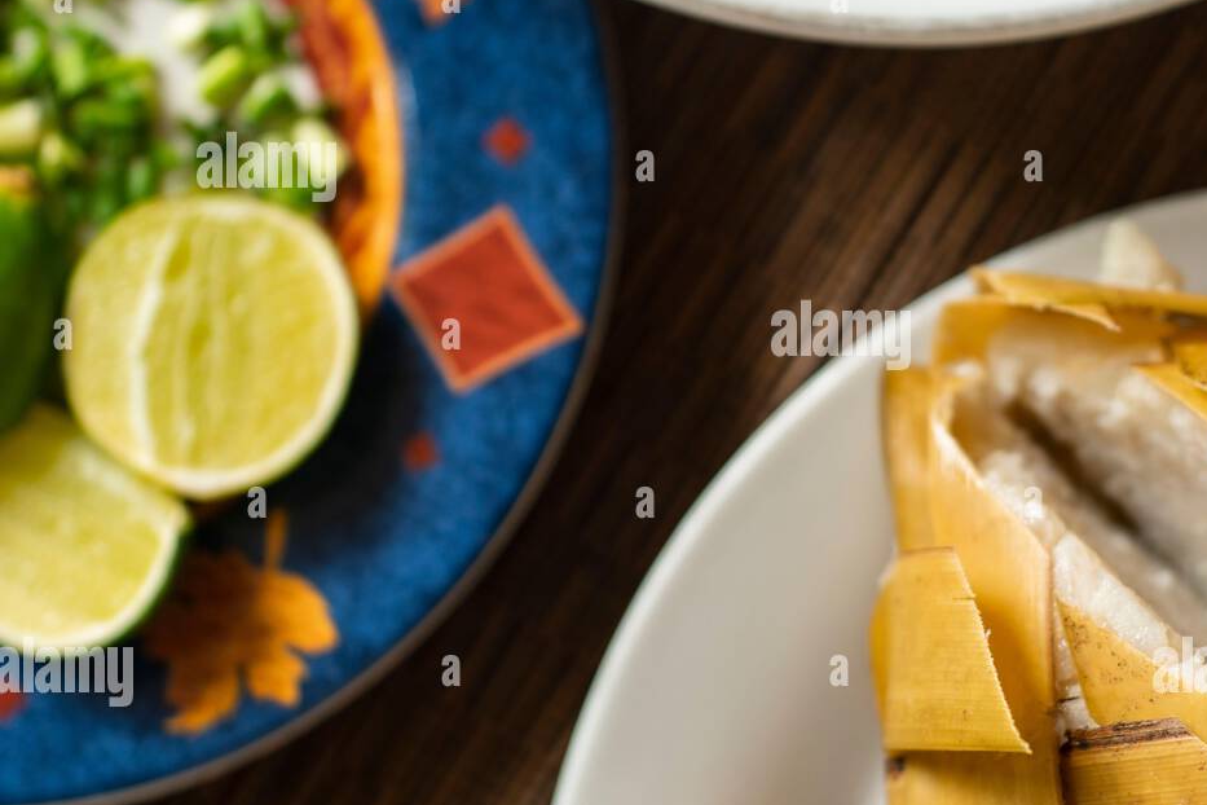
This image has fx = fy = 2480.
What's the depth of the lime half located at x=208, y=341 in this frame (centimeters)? About 34.3cm.
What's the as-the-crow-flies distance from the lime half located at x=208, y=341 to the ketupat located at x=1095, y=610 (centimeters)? About 12.9cm.
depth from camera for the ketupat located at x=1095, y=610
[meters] About 0.307m.
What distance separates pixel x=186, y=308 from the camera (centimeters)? About 34.2cm.
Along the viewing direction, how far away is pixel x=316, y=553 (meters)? About 0.344m.
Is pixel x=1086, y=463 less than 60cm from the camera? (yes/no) Yes.
